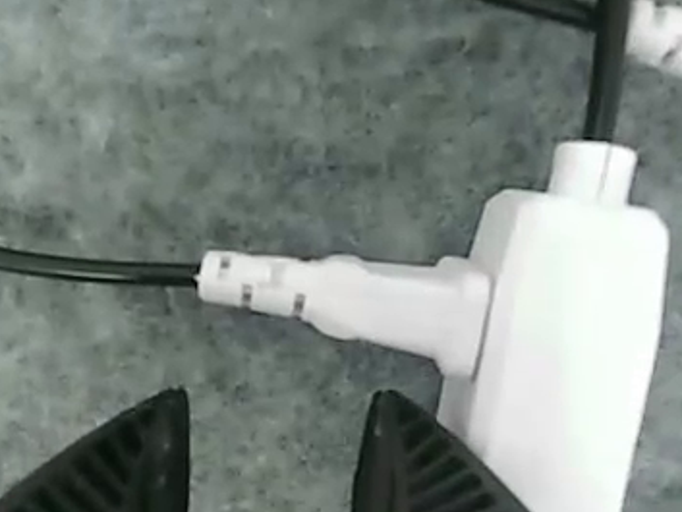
What is the Euclidean distance between the white two-prong plug seen at (348, 292) and the surface at (443, 132)? Round it.
3 centimetres
Quick one: depth of the white two-prong plug seen at (348, 292)? Round it.
12 centimetres
Estimate how far the surface at (223, 279) lies from the white outlet block seen at (570, 369) in the physical scene. Round it.
5 centimetres
So how far is the surface at (530, 483) from the surface at (10, 56)? Round it.
9 centimetres
